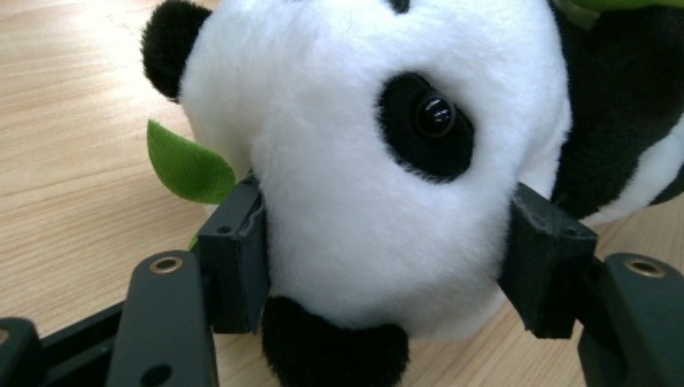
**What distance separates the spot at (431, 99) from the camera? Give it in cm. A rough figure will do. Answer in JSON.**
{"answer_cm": 7}

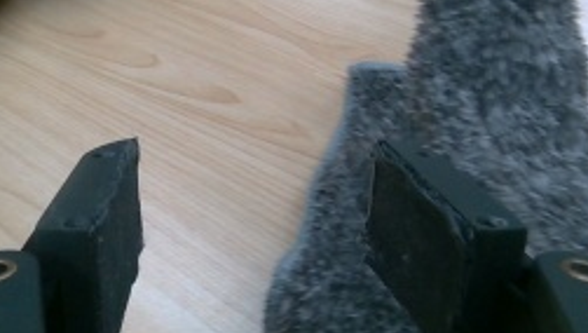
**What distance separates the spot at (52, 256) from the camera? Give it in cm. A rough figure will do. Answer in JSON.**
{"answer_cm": 7}

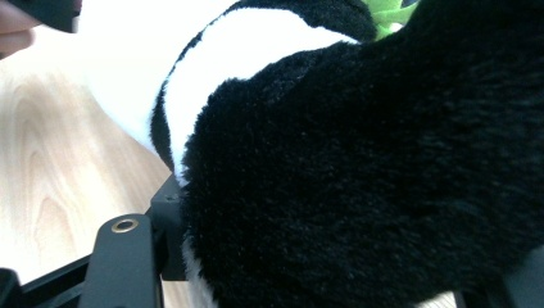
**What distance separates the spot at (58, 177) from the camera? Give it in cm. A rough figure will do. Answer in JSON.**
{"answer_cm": 23}

